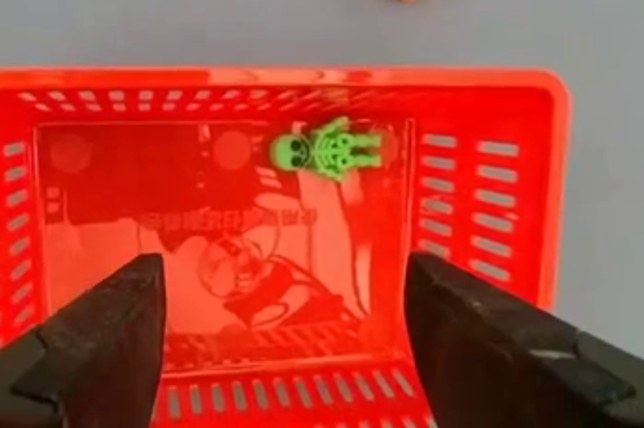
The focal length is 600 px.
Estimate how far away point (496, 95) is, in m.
0.153
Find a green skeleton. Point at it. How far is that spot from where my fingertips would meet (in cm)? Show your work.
Where the fingertips would meet: at (293, 284), depth ≈ 10.9 cm
Green skeleton: at (321, 153), depth ≈ 18.8 cm
Ahead = object depth − fingertip depth = 18.8 − 10.9 = 7.9 cm
Right of the fingertips ≈ 1.6 cm
Down from the fingertips ≈ -2.7 cm
Total distance = √(ahead² + right² + down²) = √(7.9² + 1.6² + (-2.7)²) = 8.5 cm
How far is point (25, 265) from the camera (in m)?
0.174
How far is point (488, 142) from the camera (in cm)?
17.2
